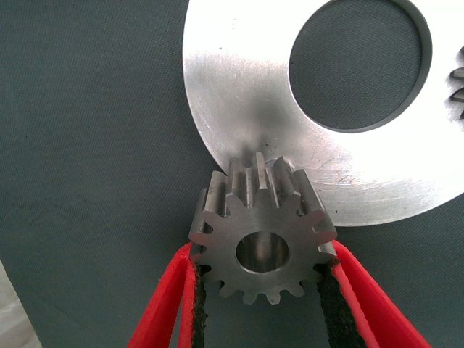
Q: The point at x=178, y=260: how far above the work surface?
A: Approximately 59mm
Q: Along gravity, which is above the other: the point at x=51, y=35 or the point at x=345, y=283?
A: The point at x=345, y=283
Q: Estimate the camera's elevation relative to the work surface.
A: Approximately 124mm
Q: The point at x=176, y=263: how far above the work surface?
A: Approximately 61mm
